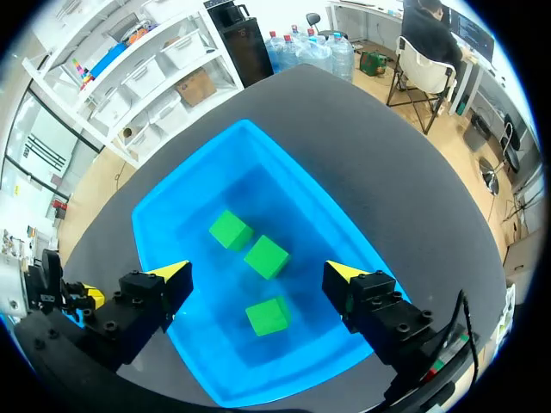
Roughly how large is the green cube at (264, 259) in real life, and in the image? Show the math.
Physical size ≈ 2.9 cm
Edge pixels: (256, 270), (277, 245)
Size in the image = √((277 − 256)² + (270 − 245)²) = 33 px
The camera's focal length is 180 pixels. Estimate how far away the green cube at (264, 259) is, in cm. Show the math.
Depth = focal length × physical size / size in the image = 180 × 2.9 / 33 = 15.8 cm
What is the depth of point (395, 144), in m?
0.193
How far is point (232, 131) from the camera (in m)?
0.172
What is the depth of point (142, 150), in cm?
117.2
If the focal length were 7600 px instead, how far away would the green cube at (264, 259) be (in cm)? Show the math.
Depth = focal length × physical size / size in the image = 7600 × 2.9 / 33 = 667.9 cm
